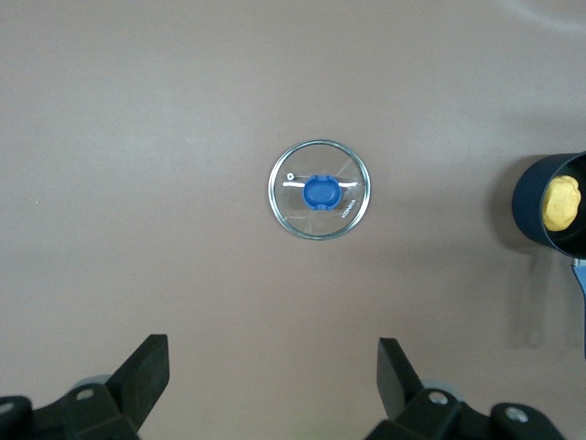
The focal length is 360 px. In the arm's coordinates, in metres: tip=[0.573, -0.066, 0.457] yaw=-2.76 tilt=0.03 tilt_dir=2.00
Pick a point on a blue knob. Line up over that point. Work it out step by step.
Blue knob: pixel (322, 192)
Going straight down, the gripper lands at: (289, 228)
Offset right in the picture ~ 0.054 m
Offset up in the picture ~ 0.065 m
Picture right, in the arm's axes = (cos(yaw), sin(yaw)) = (cos(-2.76), sin(-2.76)) = (-0.928, -0.372)
Picture up, in the arm's axes = (-sin(yaw), cos(yaw)) = (0.372, -0.928)
Move = offset right * picture right + offset up * picture up = 0.054 * (-0.928, -0.372) + 0.065 * (0.372, -0.928) = (-0.026, -0.080) m
Target = tip + move = (0.573, -0.066) + (-0.026, -0.080) = (0.547, -0.146) m
Distance to move = sqrt((-0.026)**2 + (-0.080)**2) = 0.084 m
Lined up before the move (within 0.02 m)? 0.084 >= 0.02, so no
